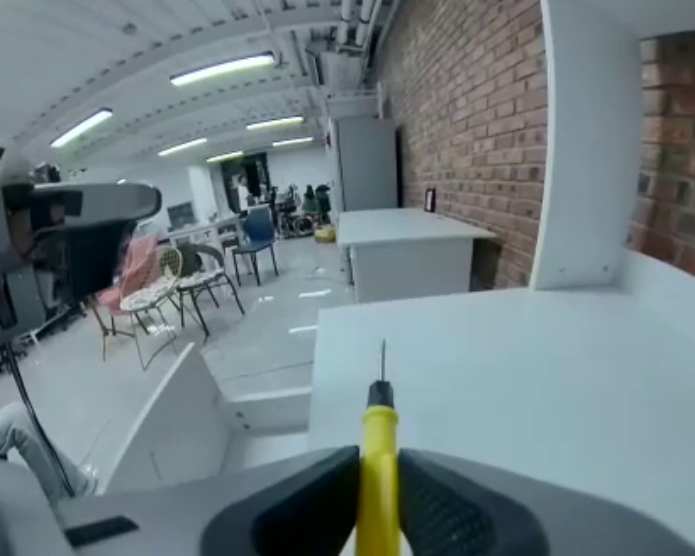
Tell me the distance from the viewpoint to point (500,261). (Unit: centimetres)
93.6 centimetres.
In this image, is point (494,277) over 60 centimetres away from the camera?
Yes.
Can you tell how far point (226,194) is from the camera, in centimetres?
473.2 centimetres.
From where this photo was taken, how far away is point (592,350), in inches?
8.6 inches.
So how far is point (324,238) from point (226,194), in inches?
81.6 inches.
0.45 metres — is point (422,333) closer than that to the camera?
Yes.
